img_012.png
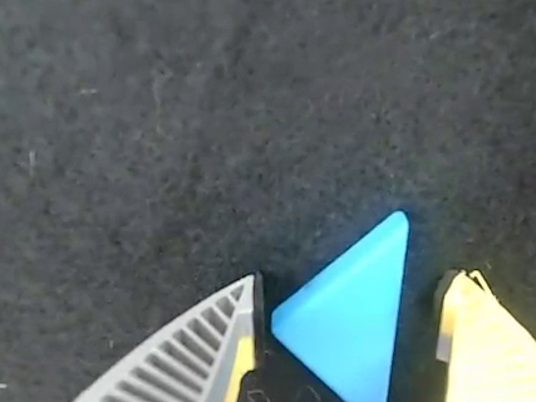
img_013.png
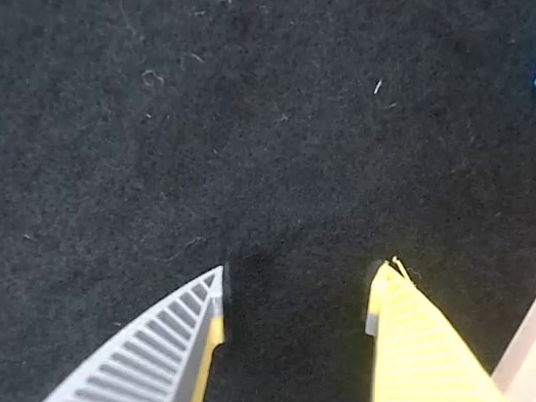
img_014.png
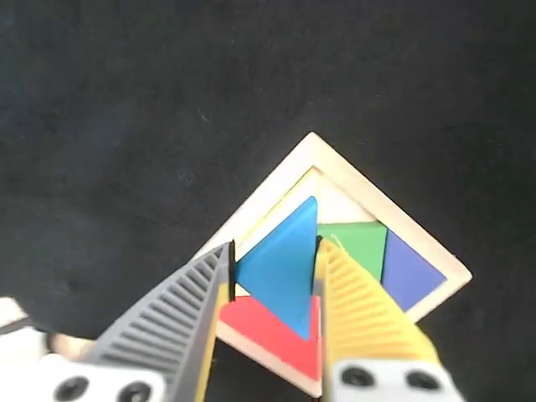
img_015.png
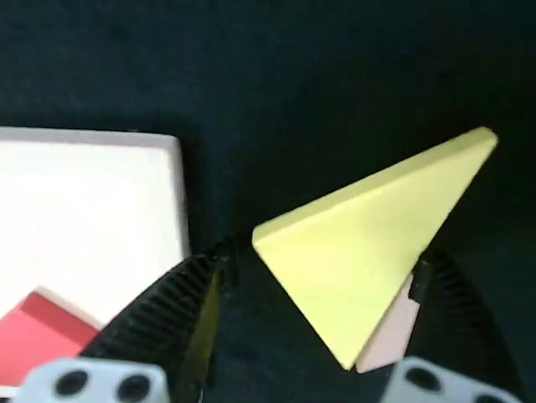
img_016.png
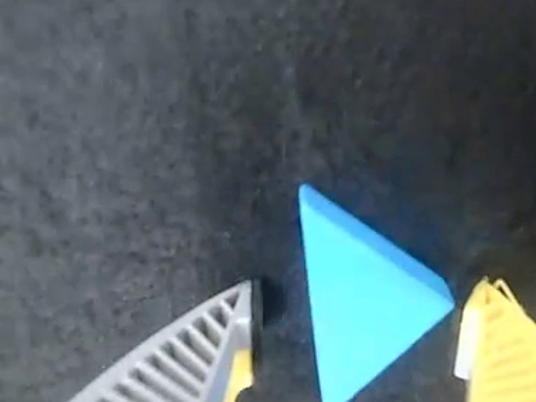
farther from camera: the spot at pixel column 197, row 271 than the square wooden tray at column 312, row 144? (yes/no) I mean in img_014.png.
No.
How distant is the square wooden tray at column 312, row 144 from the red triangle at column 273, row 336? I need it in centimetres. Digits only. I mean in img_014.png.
11.3
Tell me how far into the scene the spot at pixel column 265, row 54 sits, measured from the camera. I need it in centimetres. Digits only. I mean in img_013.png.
12.8
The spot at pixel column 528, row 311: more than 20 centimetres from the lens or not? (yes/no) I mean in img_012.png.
No.
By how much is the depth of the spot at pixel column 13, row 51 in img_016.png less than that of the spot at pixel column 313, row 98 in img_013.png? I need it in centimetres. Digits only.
4.2
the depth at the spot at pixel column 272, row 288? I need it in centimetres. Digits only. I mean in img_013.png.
13.1
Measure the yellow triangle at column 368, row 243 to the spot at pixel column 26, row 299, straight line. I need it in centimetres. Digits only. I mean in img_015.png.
11.9
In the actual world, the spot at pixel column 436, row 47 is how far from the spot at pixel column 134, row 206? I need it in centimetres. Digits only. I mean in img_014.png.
15.8
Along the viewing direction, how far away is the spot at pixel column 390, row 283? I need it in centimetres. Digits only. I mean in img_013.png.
11.6
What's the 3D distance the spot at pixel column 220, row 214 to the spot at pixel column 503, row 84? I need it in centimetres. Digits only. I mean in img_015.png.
8.5
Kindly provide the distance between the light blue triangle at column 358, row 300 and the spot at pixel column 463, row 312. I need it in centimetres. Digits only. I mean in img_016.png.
2.0
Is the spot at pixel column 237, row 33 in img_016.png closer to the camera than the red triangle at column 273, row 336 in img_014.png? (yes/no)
Yes.
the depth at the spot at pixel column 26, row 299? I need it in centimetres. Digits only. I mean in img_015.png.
13.5
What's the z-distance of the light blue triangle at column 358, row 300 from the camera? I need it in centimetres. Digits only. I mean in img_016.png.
10.6
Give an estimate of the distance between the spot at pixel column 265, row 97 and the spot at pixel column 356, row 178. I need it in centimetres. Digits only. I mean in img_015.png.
3.7
